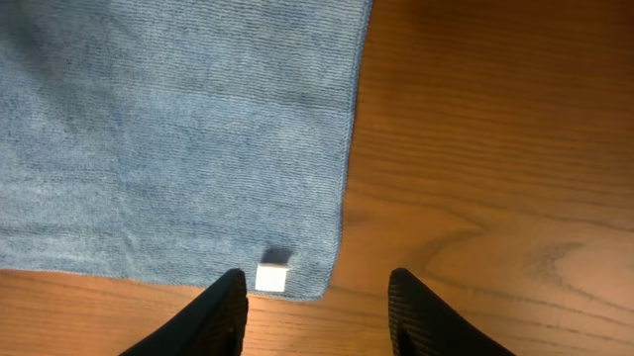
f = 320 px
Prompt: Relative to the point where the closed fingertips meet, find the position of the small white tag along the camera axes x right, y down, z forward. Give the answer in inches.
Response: (-1.2, 1.4, 5.5)

